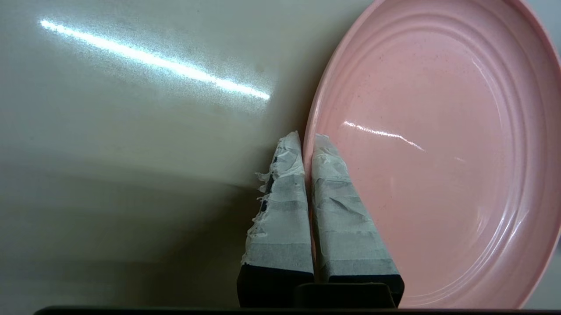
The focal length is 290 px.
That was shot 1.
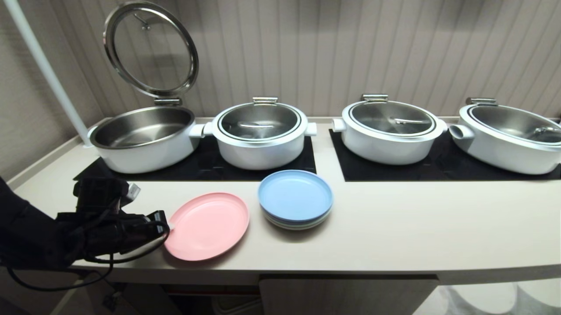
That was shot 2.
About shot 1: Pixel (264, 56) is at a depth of 134 mm.
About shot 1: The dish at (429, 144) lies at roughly 177 mm from the camera.
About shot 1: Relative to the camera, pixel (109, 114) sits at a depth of 110 mm.
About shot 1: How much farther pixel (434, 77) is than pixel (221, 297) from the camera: 39 mm.
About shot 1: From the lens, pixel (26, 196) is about 101 mm away.
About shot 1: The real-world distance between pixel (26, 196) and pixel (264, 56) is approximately 110 mm.
